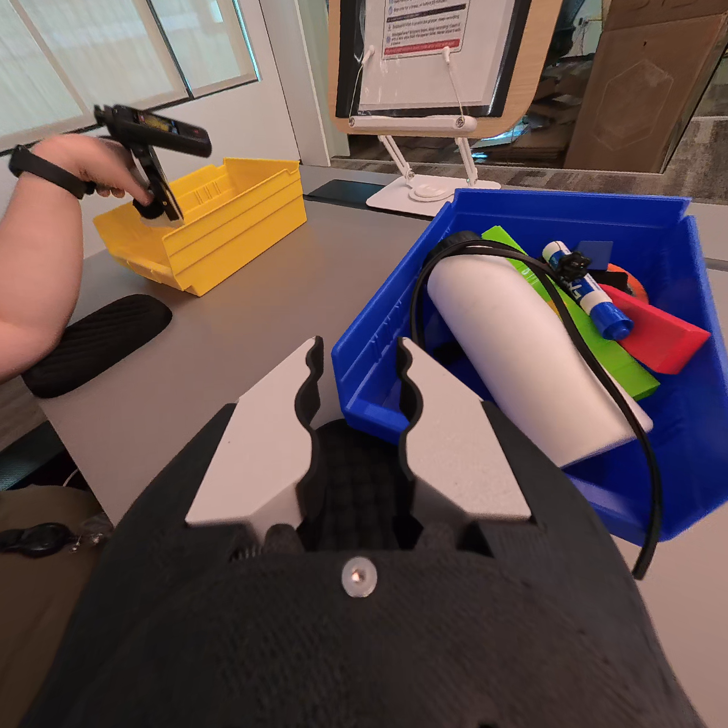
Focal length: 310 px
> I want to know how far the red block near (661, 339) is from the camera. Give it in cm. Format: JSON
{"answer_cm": 18.9}
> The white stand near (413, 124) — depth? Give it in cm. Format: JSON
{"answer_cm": 44.4}
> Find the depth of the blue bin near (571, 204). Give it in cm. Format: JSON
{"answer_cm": 31.6}
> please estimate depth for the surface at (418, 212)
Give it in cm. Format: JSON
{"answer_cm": 55.2}
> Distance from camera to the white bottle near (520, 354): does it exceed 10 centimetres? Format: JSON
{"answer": true}
